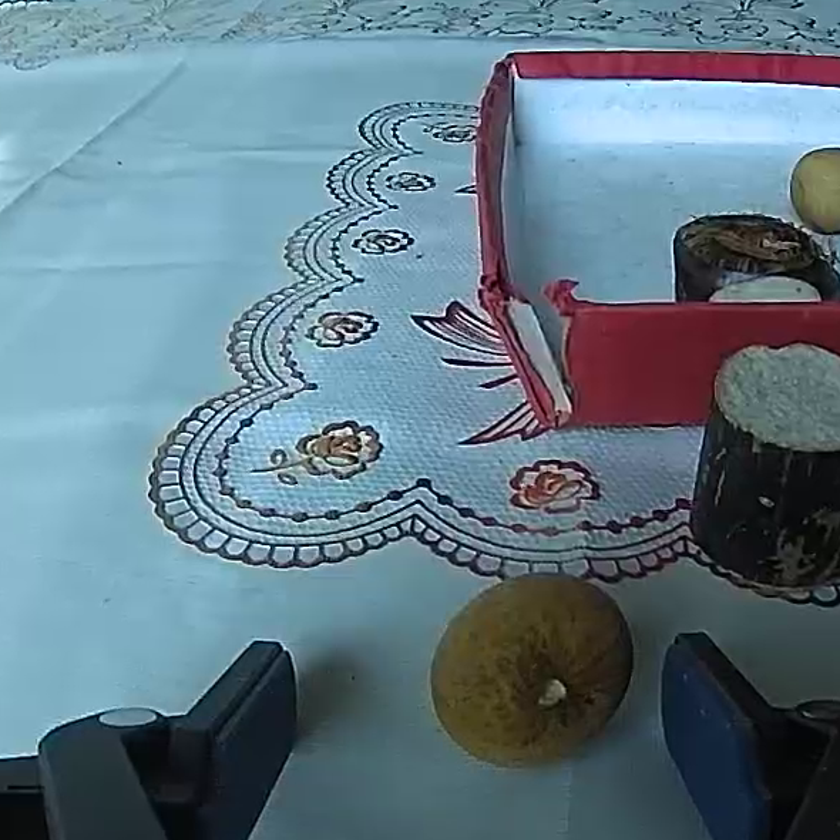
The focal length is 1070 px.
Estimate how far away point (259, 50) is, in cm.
50.7
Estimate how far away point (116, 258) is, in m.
0.309
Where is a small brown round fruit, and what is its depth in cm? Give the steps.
Pixel: (534, 661)
Endpoints: (432, 670), (631, 670)
Apparent size = 631 - 432 = 199 px
True size: about 2.8 cm
Depth = focal length * true size / apparent size = 1070 * 2.8 / 199 = 15.1 cm
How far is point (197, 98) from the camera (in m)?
0.445
